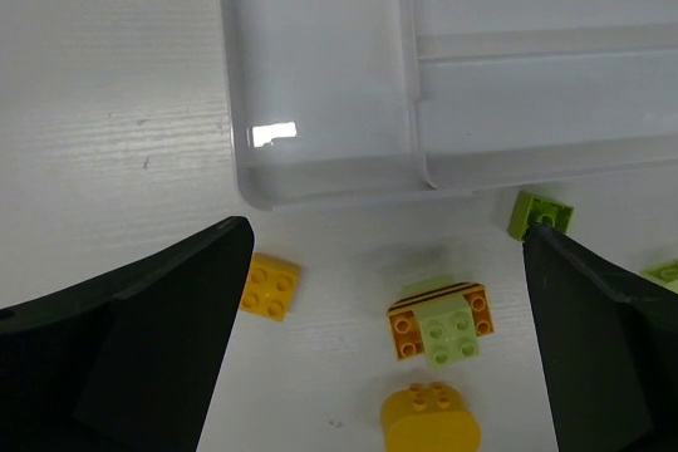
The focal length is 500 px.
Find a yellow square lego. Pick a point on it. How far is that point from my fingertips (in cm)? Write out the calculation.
Where the fingertips would meet: pixel (381, 230), depth ~ 14.9 cm
Yellow square lego: pixel (271, 280), depth ~ 30.2 cm
Forward = object depth - fingertip depth = 30.2 - 14.9 = 15.3 cm
Right of the fingertips ~ -7.4 cm
Down from the fingertips ~ 4.8 cm
Distance = sqrt(forward**2 + right**2 + down**2) = sqrt(15.3**2 + (-7.4)**2 + 4.8**2) = 17.7 cm
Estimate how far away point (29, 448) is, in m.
0.068
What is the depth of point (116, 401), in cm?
8.3
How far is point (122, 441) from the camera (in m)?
0.085
